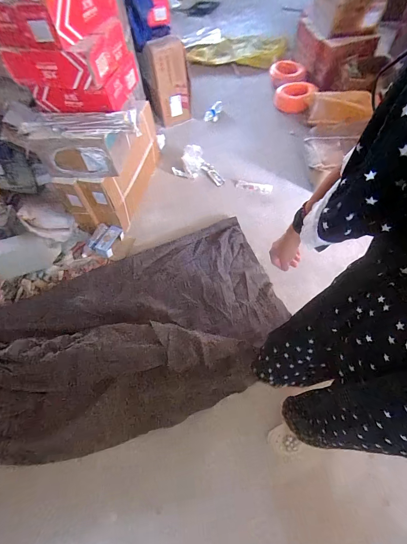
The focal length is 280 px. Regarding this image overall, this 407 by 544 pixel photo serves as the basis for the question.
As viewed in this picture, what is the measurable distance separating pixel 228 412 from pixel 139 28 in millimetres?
2183

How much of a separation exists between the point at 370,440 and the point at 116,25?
1.55m

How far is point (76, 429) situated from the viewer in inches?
45.32

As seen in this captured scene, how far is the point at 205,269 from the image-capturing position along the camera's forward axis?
59.44 inches

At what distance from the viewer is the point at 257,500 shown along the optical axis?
3.431 feet

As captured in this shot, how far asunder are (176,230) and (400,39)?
2121mm

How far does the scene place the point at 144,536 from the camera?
3.252 ft

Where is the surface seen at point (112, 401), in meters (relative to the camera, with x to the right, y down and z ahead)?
(-0.391, 0.552, 1.180)

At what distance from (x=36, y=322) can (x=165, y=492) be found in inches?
35.25

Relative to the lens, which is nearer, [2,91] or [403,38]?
[2,91]

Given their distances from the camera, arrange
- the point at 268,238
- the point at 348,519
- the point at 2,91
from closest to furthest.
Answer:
1. the point at 348,519
2. the point at 268,238
3. the point at 2,91

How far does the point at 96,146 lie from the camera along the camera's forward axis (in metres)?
1.19

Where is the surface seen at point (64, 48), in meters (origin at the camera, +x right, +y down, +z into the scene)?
(-0.510, -0.817, 0.988)

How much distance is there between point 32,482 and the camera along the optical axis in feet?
3.52

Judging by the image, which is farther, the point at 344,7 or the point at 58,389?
the point at 344,7

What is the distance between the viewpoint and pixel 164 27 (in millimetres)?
1904

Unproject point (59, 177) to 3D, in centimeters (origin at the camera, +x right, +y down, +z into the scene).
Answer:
(-69.8, -45.4, 130.7)

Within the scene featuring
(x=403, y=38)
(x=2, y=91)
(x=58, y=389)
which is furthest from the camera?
(x=403, y=38)

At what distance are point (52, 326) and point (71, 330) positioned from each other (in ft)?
0.28

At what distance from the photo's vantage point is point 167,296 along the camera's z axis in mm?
1446

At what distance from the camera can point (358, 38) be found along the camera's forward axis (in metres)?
1.90

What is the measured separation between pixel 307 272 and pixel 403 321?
45.80 inches

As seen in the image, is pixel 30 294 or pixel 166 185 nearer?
pixel 30 294
